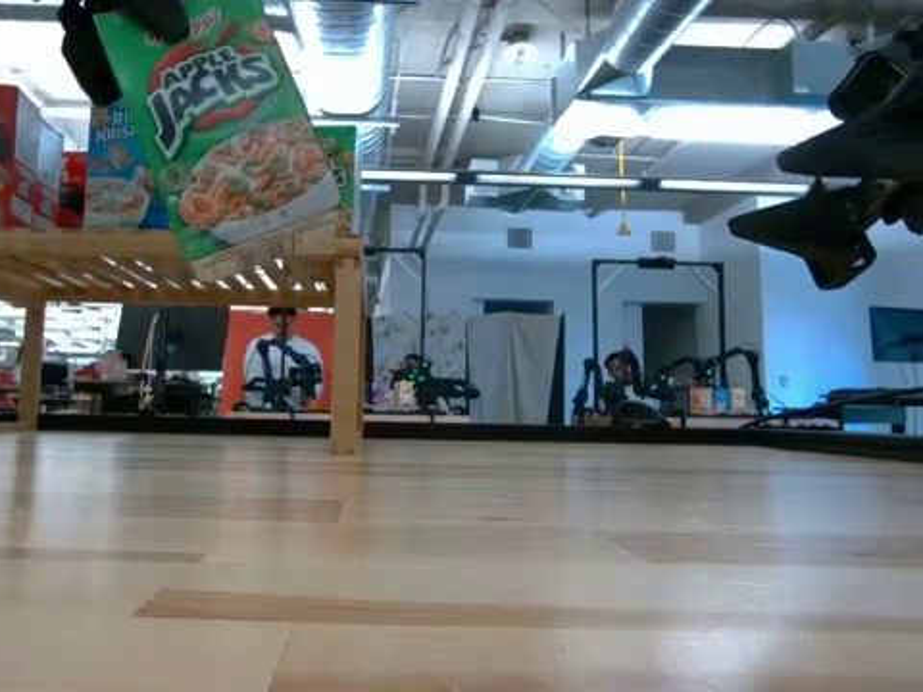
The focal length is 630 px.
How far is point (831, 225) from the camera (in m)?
0.39
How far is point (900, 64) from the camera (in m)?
0.35
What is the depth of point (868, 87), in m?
0.38
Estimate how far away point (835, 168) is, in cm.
31.4
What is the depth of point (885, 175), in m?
0.31
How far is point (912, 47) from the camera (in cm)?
34.9
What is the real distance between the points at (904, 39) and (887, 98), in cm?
3.1
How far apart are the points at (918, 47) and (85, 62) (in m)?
0.46
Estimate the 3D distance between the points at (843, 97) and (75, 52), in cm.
46.2
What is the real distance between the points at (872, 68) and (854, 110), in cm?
2.8
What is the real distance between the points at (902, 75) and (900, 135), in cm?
7.4
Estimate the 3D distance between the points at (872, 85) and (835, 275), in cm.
11.4
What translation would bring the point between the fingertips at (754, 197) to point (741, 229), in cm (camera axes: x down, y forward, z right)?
1.4, 2.7, 0.8
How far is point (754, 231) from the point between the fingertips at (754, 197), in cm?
3.4
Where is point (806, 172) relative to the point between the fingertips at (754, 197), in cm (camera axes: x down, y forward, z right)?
-0.5, -3.3, 0.6
